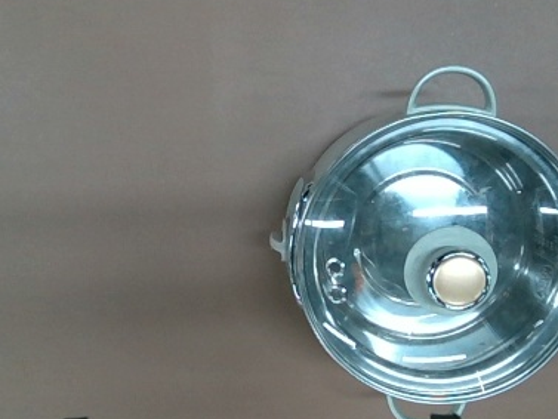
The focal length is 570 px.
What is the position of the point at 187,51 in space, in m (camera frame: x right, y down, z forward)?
(-0.092, -0.159, 0.582)

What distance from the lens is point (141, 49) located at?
0.584 m

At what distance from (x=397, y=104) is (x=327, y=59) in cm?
8.3

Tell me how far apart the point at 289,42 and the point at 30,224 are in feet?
1.091

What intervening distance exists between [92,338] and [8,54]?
12.21 inches

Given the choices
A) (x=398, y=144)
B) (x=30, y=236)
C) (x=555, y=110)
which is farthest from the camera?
(x=30, y=236)

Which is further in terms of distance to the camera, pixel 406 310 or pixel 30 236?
pixel 30 236

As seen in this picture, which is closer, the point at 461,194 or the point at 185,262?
the point at 461,194

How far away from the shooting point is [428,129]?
45.8 cm

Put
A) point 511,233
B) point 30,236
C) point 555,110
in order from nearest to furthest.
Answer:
point 511,233
point 555,110
point 30,236

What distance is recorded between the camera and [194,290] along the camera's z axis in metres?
0.614

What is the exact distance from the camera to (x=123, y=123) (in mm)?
595

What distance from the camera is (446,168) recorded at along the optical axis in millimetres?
544

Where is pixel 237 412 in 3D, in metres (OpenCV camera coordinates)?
(-0.045, 0.223, 0.629)

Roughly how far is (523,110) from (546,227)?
140 millimetres

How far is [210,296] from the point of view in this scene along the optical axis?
0.614 meters

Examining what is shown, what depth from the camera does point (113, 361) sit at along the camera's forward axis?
0.631 meters

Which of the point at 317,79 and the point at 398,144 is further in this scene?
the point at 317,79

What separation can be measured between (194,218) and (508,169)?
1.023ft

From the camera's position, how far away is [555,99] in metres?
0.563

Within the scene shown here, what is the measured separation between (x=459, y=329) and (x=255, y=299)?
8.31 inches

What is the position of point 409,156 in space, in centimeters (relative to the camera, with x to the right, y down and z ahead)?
(12.4, -5.1, 54.3)

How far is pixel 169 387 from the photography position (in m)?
0.630
